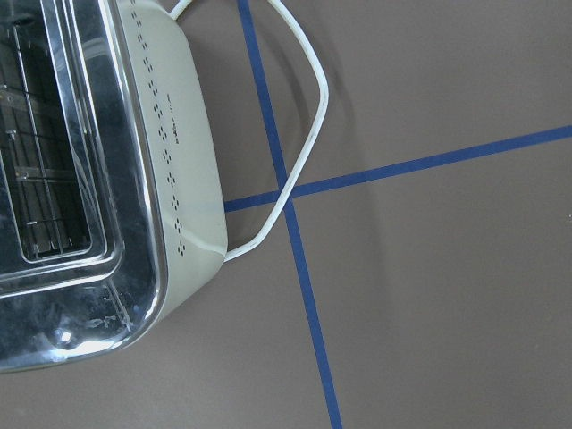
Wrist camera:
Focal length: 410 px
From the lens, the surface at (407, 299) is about 38 centimeters away.
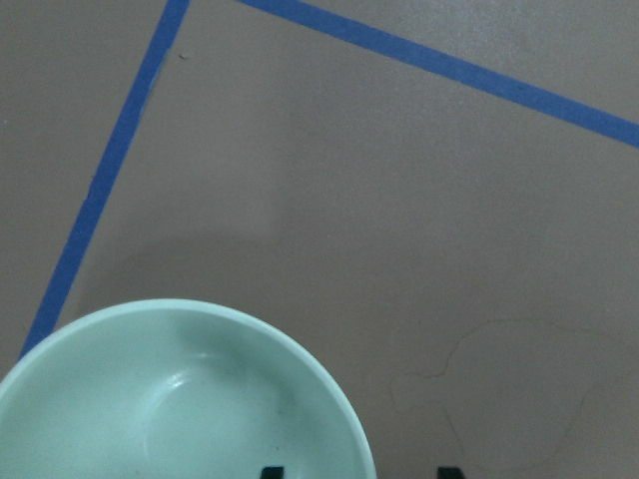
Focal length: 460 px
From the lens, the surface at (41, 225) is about 21 centimeters away.
